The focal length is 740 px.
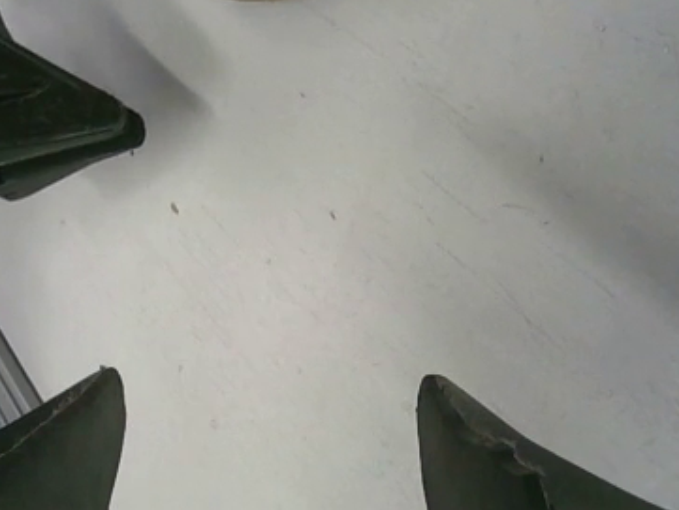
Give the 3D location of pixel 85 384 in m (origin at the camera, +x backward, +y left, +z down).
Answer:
(-0.130, 0.046, 0.023)

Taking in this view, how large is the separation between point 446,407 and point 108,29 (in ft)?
1.062

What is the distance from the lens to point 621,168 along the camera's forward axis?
205mm

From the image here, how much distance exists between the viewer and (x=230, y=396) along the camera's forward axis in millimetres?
339

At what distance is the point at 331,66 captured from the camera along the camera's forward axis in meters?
0.275

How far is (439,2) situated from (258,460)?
0.674 feet

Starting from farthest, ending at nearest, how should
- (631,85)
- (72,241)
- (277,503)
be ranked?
1. (72,241)
2. (277,503)
3. (631,85)

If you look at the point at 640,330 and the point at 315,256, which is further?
the point at 315,256

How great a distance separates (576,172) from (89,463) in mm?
154

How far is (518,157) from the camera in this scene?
226mm

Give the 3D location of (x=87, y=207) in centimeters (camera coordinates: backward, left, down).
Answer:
(-41.6, 14.4, -2.7)

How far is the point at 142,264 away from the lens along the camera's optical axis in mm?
382

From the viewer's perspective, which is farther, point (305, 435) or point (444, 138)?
point (305, 435)

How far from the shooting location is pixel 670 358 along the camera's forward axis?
0.199m

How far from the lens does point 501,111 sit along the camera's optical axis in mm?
228

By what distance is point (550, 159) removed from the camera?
8.61 inches

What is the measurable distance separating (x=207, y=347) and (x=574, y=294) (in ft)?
0.618

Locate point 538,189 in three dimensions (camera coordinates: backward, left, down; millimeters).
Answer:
(-222, -58, -19)

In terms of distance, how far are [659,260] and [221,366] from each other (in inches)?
8.14

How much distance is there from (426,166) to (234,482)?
18.5 cm

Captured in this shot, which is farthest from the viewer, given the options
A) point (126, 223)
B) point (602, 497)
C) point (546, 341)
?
point (126, 223)

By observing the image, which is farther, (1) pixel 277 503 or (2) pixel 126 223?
(2) pixel 126 223

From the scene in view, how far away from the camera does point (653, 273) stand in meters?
0.201
